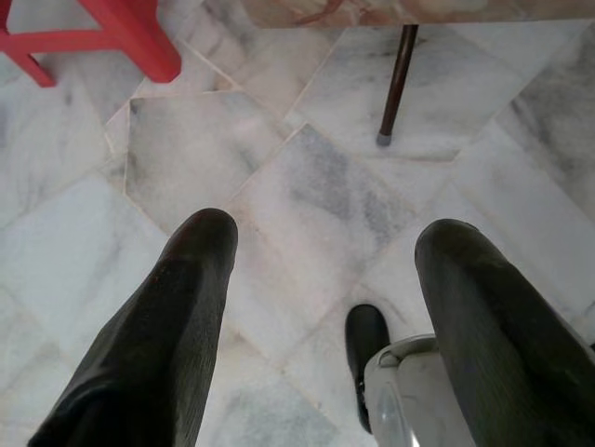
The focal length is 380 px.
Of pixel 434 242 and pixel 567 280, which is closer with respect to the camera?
pixel 434 242

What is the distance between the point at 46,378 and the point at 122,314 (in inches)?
32.55

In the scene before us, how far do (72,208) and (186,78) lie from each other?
35.0 cm

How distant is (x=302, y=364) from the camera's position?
631 mm

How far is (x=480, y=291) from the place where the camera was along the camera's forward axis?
0.230 ft

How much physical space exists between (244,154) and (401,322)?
1.361 feet

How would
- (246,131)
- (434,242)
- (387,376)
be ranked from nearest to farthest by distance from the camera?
1. (434,242)
2. (387,376)
3. (246,131)

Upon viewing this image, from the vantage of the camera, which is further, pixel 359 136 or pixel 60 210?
pixel 60 210

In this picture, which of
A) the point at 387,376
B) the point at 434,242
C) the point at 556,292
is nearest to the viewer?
the point at 434,242

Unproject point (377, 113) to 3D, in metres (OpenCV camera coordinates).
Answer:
(0.156, -0.197, 0.695)

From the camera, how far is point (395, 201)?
25.94 inches

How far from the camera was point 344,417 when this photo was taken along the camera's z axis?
1.980ft

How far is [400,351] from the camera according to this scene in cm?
30.9

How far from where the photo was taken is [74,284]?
73.0 cm

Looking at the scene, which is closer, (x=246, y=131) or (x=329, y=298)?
(x=329, y=298)

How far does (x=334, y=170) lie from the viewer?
2.251 ft

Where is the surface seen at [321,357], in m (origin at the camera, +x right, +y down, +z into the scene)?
(0.046, 0.229, 0.628)

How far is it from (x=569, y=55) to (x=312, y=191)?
0.525m

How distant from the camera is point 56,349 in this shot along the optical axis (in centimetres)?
71.3

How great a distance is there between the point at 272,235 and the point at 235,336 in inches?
7.45

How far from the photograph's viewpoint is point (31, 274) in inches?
29.72

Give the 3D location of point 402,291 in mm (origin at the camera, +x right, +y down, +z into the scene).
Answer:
(182, 121, 628)

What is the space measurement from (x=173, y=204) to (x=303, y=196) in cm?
25.1
